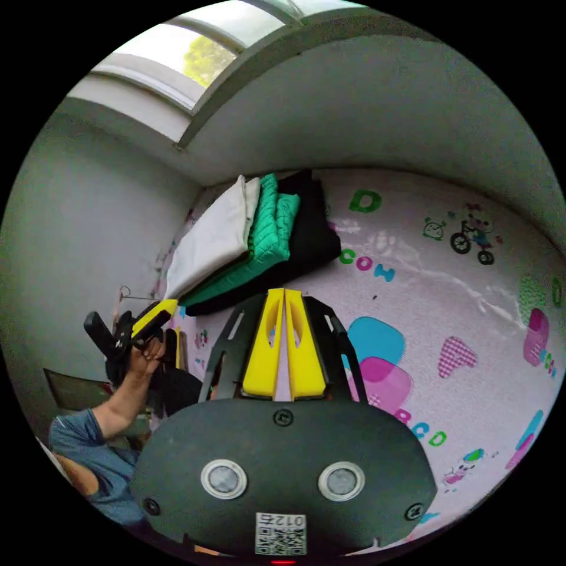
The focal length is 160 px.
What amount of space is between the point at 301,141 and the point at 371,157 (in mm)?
199

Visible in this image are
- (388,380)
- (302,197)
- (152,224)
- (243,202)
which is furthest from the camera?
(152,224)

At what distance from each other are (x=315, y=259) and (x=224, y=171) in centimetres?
73.7

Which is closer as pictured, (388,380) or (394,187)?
(388,380)

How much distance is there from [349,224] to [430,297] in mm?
236

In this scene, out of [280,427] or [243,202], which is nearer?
[280,427]

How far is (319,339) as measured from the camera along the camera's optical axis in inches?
3.10

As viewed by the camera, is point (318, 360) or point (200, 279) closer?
point (318, 360)

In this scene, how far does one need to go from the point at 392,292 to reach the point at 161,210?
4.420 feet

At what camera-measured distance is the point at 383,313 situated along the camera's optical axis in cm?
27.4

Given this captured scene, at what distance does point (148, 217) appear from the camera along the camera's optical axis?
2.761 feet

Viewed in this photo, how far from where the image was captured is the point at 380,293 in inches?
11.27

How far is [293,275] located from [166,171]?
1.189 metres

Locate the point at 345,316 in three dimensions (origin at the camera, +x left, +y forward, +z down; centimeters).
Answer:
(-12.1, 31.3, 5.7)

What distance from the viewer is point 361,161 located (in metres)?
0.345

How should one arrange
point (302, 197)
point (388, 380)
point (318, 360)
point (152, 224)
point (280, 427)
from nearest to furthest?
point (280, 427) < point (318, 360) < point (388, 380) < point (302, 197) < point (152, 224)

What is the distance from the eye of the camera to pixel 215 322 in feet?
1.748

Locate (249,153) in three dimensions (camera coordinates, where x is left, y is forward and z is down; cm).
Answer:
(13.0, 49.2, -50.1)

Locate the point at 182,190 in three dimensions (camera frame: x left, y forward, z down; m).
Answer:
(0.733, 0.935, -0.696)

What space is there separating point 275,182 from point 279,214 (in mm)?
109

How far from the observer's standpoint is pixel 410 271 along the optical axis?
0.261 meters

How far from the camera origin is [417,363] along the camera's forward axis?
0.217 m

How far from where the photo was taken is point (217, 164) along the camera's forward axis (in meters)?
0.632
